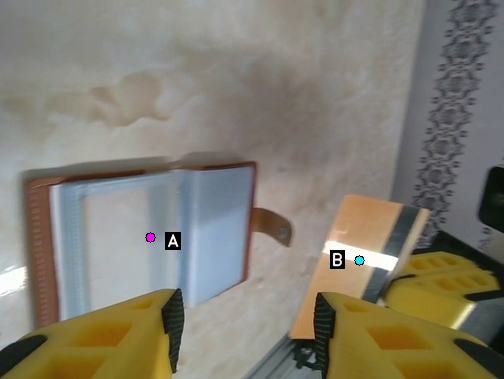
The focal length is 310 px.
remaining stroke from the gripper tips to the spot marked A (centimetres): 7.8
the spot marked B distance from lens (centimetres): 15.5
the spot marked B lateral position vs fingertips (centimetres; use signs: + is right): +5.5
